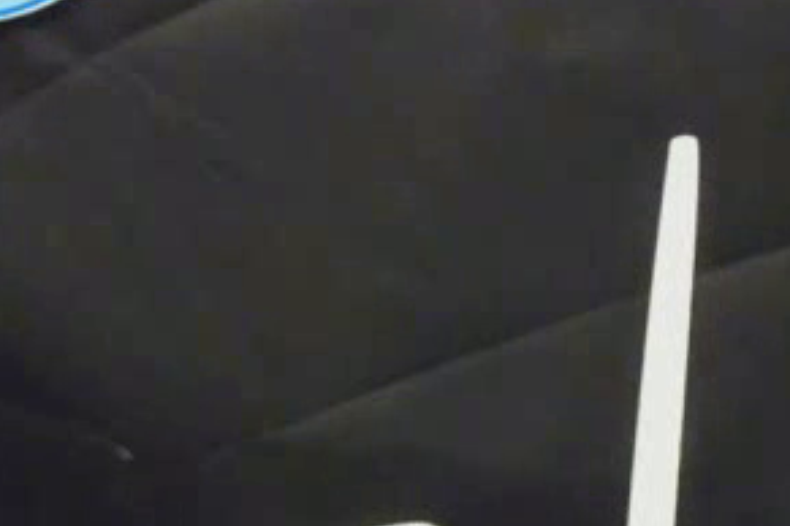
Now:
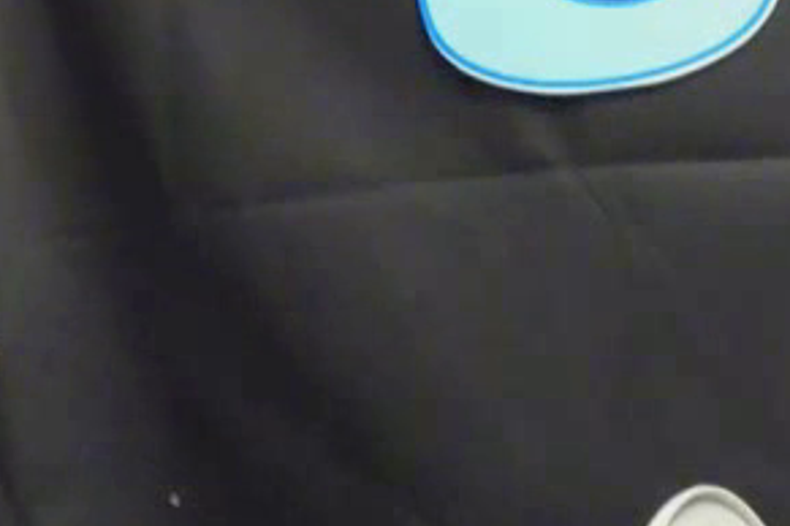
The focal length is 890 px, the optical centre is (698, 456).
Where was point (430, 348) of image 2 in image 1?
[38, 274]
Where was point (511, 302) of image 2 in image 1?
[81, 205]
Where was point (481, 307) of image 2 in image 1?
[61, 220]
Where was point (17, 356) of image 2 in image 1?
out of view
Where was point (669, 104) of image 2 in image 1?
out of view
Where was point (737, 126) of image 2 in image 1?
out of view
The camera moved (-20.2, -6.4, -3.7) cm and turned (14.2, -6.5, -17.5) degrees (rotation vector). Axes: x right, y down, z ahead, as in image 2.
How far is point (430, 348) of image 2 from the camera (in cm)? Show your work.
Same point in image 1: (38, 274)
Lens distortion: too large to triangulate
Depth ~ 71.9 cm
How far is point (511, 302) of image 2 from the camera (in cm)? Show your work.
Same point in image 1: (81, 205)
Lens distortion: too large to triangulate
Depth ~ 70.2 cm
